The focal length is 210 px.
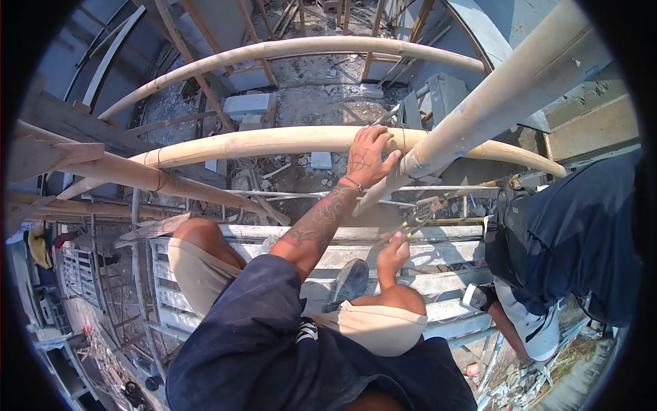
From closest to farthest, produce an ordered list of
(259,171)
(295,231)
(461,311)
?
(295,231) → (461,311) → (259,171)

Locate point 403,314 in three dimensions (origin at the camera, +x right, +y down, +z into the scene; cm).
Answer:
(9.9, 13.8, 24.3)

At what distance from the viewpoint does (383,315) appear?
24.9 cm

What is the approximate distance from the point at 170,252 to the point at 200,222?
73 millimetres

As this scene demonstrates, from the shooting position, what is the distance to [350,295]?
600 mm

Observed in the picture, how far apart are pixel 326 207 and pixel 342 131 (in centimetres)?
19.8

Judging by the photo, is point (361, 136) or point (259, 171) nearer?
point (361, 136)

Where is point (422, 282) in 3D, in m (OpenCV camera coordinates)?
(0.332, 0.254, 0.658)

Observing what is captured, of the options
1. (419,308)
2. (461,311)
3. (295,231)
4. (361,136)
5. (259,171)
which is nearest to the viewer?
(419,308)

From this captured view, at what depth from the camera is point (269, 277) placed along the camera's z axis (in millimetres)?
257

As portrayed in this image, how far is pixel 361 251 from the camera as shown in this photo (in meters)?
0.676

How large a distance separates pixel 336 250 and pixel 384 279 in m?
0.229

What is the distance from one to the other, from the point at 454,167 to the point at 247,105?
231.3cm

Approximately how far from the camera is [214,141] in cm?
44.2

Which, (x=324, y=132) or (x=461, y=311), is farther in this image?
(x=461, y=311)

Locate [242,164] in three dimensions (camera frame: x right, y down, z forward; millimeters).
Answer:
(-1178, -624, 2670)

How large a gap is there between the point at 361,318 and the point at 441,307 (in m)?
0.569

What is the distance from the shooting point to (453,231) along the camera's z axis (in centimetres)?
67.3

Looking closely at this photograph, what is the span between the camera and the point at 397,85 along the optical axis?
2683mm

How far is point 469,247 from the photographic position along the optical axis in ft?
2.218

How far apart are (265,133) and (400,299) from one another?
0.424m

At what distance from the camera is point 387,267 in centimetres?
46.0
